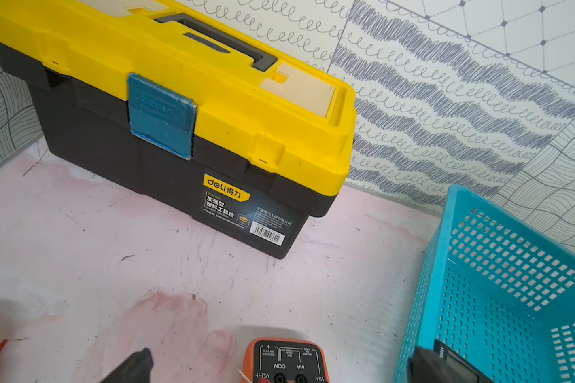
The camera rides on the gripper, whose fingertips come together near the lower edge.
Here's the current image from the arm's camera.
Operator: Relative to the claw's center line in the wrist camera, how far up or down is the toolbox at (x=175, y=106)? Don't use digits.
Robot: six centimetres up
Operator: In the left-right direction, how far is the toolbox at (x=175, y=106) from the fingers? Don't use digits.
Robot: nine centimetres to the left
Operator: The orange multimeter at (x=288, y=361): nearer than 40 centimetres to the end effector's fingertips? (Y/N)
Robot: Y
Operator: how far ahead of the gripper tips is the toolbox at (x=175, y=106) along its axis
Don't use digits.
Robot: nineteen centimetres
